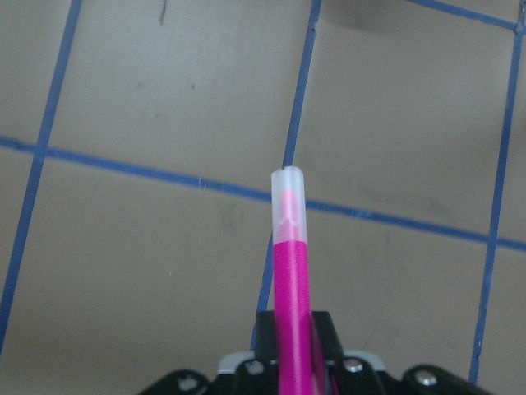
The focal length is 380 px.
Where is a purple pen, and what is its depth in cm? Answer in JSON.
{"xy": [289, 222], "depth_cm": 16.2}
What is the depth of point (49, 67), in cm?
37.3
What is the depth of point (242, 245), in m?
0.39
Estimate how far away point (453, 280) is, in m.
0.41
